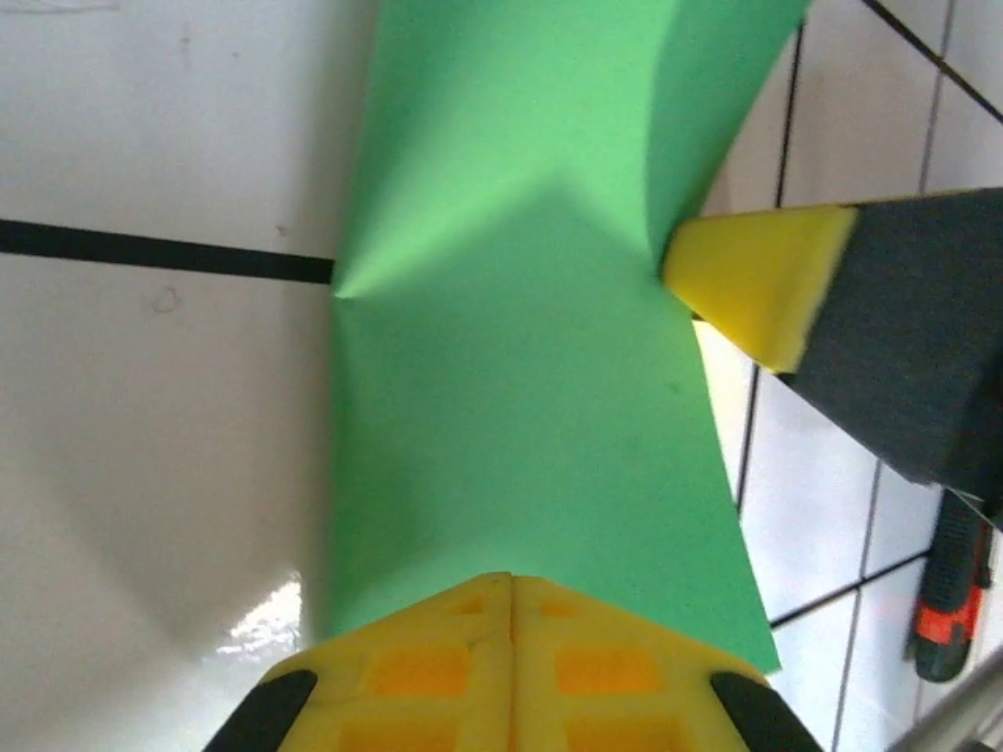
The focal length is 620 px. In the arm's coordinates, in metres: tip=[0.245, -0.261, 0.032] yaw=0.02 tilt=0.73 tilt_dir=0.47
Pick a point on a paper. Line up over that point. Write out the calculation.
Paper: at (524, 423)
Spot straight below the gripper: (418, 547)
Gap right in the image: about 0.024 m
Gap up in the image: about 0.020 m
Image right, in the arm's axes = (cos(yaw), sin(yaw)) = (cos(0.02), sin(0.02)) = (1.000, 0.020)
Image up, in the arm's axes = (-sin(yaw), cos(yaw)) = (-0.020, 1.000)
Move = gap right * image right + gap up * image up = 0.024 * (1.000, 0.020) + 0.020 * (-0.020, 1.000) = (0.024, 0.020) m
Target = tip + move = (0.245, -0.261) + (0.024, 0.020) = (0.269, -0.241) m
Distance to move = sqrt(0.024^2 + 0.020^2) = 0.031 m
Lined up already (within 0.02 m)? 0.031 >= 0.02, so no
